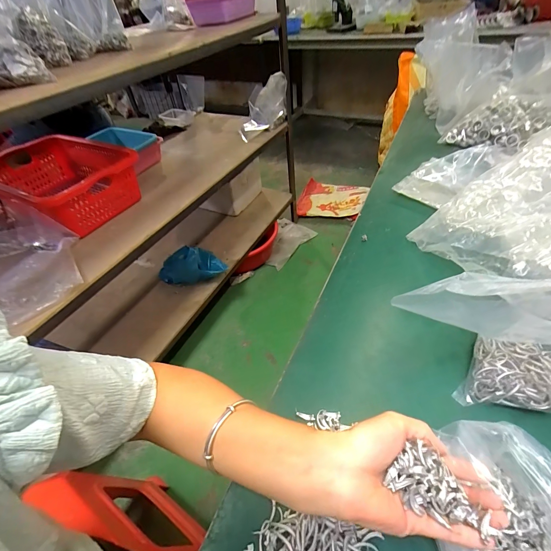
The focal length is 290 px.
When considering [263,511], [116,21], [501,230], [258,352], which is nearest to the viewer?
[263,511]

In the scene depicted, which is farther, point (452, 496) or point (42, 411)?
point (452, 496)

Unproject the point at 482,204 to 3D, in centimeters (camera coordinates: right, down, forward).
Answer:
(32.2, -11.1, 45.8)

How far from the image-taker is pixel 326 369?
1.226ft

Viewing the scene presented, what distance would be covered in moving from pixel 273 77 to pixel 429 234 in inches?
37.75

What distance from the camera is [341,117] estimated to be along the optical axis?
2.227m

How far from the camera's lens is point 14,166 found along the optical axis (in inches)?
37.72

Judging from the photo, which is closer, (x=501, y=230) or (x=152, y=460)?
(x=501, y=230)

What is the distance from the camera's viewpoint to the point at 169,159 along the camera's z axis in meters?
1.112

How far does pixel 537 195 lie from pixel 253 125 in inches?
38.38

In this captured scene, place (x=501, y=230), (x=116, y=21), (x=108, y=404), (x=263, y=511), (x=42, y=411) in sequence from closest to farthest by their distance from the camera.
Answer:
(x=42, y=411)
(x=108, y=404)
(x=263, y=511)
(x=501, y=230)
(x=116, y=21)

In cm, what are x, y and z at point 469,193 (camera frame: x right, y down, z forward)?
(32.1, -13.5, 48.5)

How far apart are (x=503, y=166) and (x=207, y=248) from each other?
1.060 meters

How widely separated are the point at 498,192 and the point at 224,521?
0.574m

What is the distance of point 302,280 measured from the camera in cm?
141.0

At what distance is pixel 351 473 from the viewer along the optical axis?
0.203 metres

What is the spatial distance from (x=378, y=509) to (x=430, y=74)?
1.049 m

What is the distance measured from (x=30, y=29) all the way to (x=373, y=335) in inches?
37.94

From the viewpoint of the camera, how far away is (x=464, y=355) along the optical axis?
377mm

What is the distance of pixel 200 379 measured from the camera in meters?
0.302

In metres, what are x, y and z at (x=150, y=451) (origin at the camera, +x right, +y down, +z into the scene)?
(-0.423, 0.598, 0.998)

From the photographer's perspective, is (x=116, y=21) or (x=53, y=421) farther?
(x=116, y=21)

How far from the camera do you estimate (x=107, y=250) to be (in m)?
0.787
